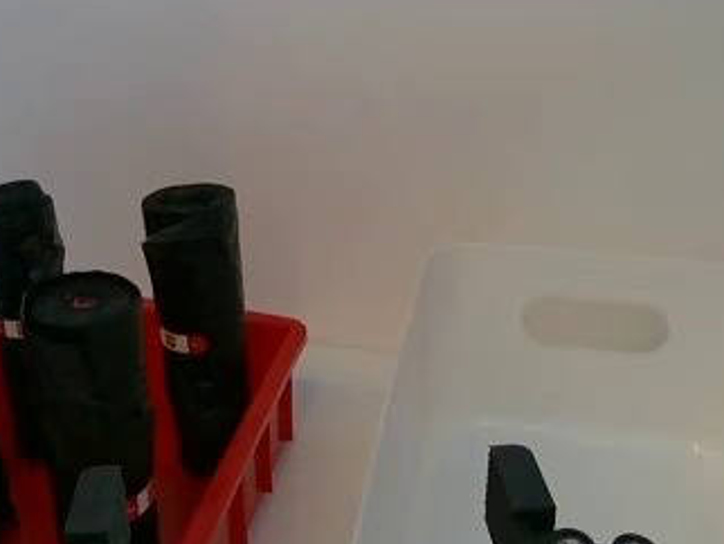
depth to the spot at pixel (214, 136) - 581 mm
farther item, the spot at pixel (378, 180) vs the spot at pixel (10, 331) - the spot at pixel (378, 180)
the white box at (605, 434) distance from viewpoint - 532 mm
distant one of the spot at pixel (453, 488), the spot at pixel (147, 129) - the spot at pixel (147, 129)
